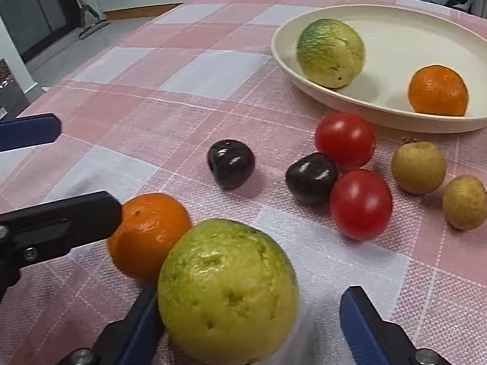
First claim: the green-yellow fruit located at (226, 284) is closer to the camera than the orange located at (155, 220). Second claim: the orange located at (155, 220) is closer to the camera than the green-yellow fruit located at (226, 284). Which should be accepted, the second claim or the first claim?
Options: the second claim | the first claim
the first claim
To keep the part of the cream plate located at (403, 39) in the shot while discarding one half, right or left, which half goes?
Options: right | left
left
